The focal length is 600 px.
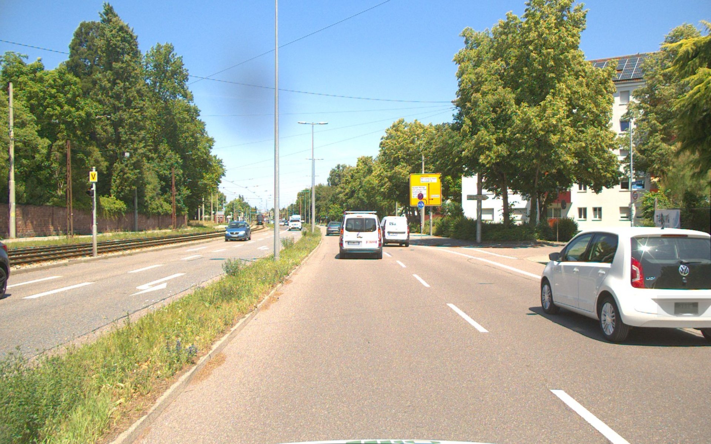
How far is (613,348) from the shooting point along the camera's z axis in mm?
7318

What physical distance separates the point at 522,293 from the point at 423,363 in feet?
23.3

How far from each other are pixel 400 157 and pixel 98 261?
55.5m

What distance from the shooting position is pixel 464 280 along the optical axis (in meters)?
15.6

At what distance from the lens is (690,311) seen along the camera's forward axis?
7027mm

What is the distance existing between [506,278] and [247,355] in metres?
10.8

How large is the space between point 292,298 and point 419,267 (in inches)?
336

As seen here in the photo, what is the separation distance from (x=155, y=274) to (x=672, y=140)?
14979mm

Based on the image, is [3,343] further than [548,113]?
No

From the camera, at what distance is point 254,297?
10057 mm

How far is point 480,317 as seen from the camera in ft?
31.9

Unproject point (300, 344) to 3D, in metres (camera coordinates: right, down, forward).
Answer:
(-0.75, 1.50, 7.44)

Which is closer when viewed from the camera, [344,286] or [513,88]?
[344,286]

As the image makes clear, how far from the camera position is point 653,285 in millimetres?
7196

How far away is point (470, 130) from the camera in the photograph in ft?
130

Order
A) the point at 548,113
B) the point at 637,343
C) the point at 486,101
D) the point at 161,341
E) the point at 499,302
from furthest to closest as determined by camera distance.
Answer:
the point at 486,101 → the point at 548,113 → the point at 499,302 → the point at 637,343 → the point at 161,341

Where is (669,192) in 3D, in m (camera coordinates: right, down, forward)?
(11.58, -0.91, 22.47)

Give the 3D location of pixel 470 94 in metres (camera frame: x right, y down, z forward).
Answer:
(7.08, -7.69, 38.92)

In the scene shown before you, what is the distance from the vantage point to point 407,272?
17.6 metres

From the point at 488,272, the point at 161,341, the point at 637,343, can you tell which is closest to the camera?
the point at 161,341

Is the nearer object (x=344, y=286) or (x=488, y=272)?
(x=344, y=286)

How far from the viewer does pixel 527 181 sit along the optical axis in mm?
43853

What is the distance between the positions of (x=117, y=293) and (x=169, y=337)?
254 inches
